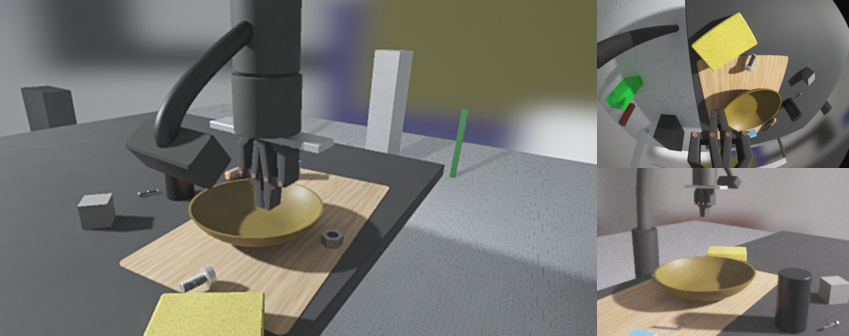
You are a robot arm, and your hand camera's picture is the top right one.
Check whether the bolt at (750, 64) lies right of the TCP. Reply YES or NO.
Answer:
YES
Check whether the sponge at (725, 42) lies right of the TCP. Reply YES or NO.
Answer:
YES
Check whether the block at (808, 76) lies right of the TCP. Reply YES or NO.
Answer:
YES
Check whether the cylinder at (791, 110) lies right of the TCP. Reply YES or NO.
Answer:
YES
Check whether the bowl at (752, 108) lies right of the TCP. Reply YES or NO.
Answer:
YES
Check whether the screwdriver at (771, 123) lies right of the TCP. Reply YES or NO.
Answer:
YES
